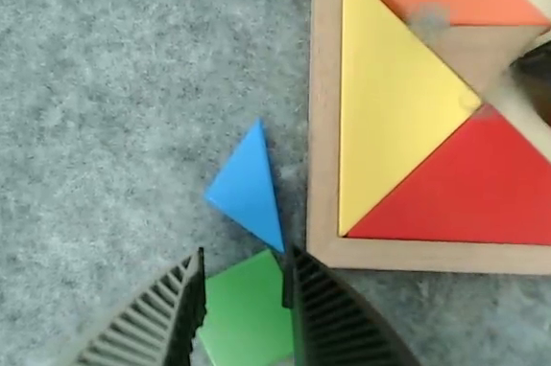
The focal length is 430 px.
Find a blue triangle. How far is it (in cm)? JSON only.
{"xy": [246, 187], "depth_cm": 15.2}
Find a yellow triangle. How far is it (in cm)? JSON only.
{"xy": [383, 104], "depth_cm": 15.4}
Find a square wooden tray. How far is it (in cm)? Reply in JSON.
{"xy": [323, 116], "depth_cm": 15.5}
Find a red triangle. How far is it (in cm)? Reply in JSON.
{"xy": [469, 187], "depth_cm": 15.0}
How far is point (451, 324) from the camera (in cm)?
15.4
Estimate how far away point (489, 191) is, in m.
0.149
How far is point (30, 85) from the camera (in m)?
0.164
